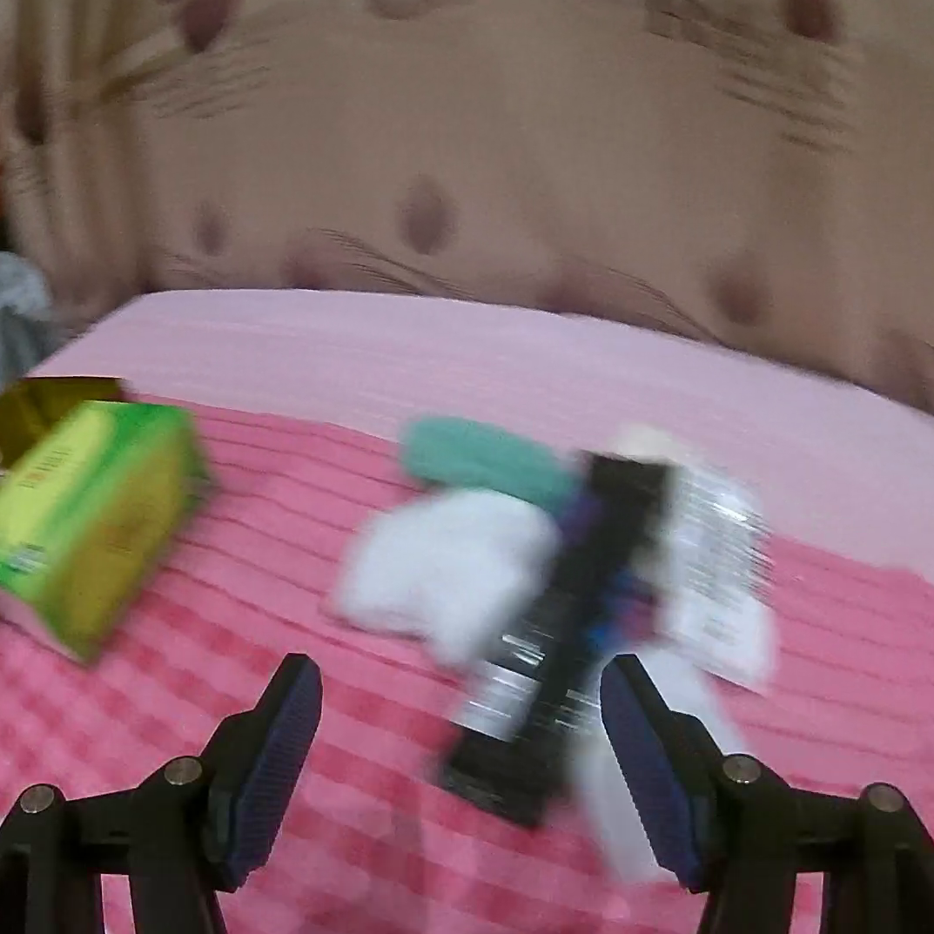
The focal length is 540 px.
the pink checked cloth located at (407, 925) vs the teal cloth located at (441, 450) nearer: pink checked cloth
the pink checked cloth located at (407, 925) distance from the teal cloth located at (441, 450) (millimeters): 181
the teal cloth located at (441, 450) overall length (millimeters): 78
